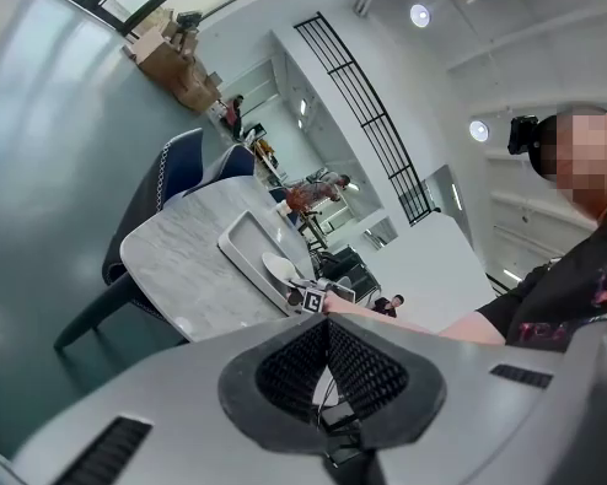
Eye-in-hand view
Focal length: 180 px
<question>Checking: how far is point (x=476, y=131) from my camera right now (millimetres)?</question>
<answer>Point (x=476, y=131) sits about 2655mm away.</answer>
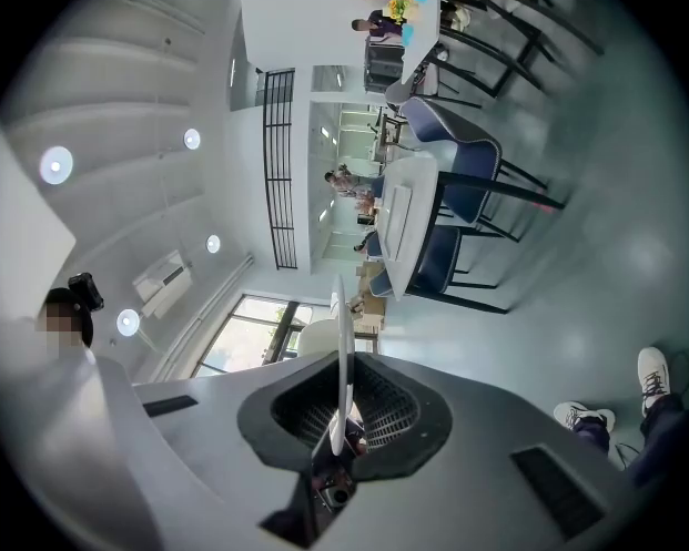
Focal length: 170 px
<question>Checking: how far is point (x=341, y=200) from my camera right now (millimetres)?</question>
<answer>Point (x=341, y=200) sits about 6833mm away.</answer>
